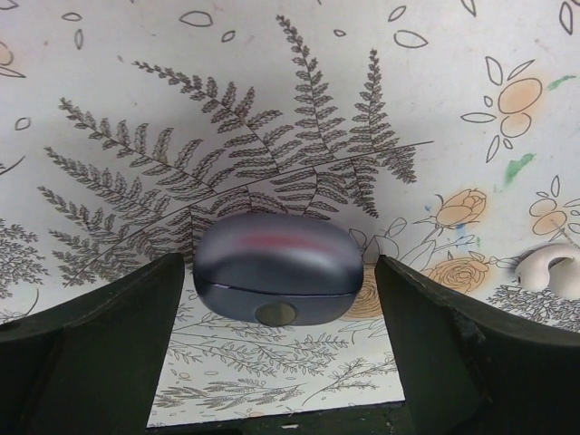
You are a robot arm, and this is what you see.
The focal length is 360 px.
(1) Tell me how long the charging case is, end to end. (in centimetres) No need to be exact.
Solution: 6 centimetres.
(2) Can you estimate how wide the charging case actually is? (in centimetres) No need to be exact.
Solution: 4 centimetres.
(3) Could you estimate how far the charging case is from the camera? (in centimetres) No need to be exact.
Solution: 12 centimetres.
